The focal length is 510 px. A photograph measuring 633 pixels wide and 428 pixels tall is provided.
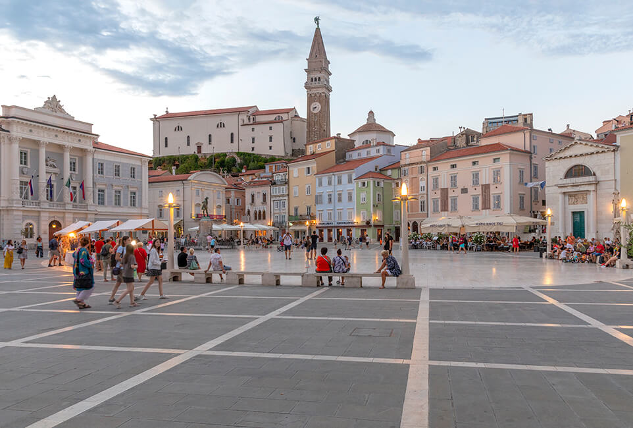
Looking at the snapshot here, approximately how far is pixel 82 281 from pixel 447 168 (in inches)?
1927

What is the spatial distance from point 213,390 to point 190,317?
16.1 feet

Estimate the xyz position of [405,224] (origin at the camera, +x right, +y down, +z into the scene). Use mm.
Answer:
(2657, 324, 15141)

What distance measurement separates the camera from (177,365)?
6.42 m

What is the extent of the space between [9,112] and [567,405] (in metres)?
55.0

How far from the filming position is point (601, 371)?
19.6 ft

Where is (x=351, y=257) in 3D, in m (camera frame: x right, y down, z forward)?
(2.27, 2.83, 33.38)

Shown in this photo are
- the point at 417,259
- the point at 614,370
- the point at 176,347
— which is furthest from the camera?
the point at 417,259

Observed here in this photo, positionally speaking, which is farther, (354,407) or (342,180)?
(342,180)

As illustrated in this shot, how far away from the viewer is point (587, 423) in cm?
437

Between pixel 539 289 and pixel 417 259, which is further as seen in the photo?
pixel 417 259

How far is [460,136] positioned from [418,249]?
26211 mm

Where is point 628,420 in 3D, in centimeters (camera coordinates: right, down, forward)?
(272, 180, 443)

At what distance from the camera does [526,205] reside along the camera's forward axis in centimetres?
5053

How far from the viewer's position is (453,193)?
54.9m

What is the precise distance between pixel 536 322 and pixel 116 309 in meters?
8.76

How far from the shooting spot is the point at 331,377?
229 inches

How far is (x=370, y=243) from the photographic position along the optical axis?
2224 inches

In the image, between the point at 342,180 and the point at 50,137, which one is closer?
the point at 50,137

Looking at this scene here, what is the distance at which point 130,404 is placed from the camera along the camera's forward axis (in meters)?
4.96

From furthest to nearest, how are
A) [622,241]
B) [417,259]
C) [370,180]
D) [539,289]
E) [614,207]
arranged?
[370,180] > [614,207] > [417,259] > [622,241] > [539,289]

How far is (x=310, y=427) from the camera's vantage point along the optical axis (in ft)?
14.2

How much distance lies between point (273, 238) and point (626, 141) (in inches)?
2013
